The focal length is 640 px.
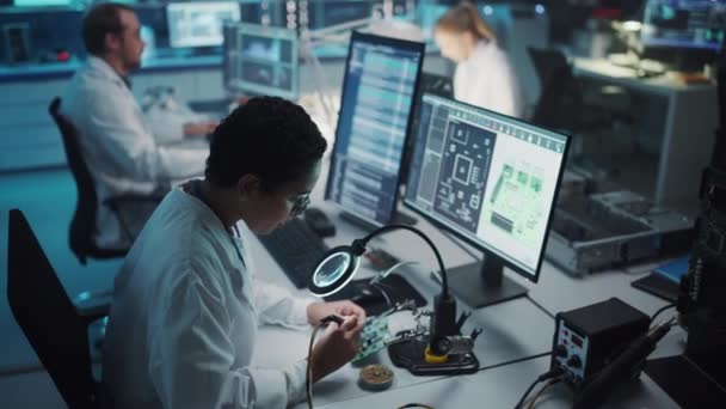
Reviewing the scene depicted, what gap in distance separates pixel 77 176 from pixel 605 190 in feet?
6.04

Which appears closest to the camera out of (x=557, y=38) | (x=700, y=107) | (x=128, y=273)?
(x=128, y=273)

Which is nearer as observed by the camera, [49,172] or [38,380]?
[38,380]

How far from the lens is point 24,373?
147 cm

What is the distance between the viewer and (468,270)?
5.24ft

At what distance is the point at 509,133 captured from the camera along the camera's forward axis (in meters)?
1.32

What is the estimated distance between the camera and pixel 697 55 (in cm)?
439

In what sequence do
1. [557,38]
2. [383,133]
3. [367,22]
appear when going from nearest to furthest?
1. [383,133]
2. [367,22]
3. [557,38]

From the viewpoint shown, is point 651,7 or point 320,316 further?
point 651,7

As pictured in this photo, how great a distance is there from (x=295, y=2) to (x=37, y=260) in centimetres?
428

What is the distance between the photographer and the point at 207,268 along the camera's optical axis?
41.4 inches

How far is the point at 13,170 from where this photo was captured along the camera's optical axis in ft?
14.8

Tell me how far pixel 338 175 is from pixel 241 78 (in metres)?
1.59

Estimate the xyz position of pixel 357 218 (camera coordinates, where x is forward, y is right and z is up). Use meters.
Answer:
(1.92, -0.02, -0.04)

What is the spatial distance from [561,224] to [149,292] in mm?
1120

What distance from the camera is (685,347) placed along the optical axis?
1.27 m

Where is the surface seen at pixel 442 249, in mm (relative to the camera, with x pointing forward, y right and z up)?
(1769, 220, -124)

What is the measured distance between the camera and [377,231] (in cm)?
116

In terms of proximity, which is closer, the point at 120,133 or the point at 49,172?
the point at 120,133

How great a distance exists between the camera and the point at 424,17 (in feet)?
18.8

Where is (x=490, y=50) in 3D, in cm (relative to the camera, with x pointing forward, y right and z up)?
(338, 67, 81)

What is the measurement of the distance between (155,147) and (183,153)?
111mm

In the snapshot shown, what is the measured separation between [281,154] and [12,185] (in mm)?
3944
